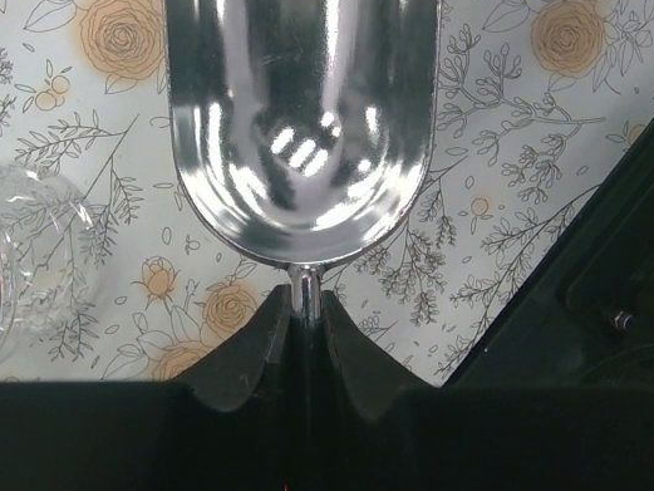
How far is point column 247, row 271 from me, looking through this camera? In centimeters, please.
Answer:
24.6 cm
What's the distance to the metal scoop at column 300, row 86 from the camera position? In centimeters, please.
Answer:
11.9 cm
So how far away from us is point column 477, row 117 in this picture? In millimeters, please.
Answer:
251 mm
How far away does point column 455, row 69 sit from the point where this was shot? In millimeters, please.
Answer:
247 mm
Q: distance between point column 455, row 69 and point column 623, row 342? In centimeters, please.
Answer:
17.2 cm
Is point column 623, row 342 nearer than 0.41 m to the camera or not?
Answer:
yes
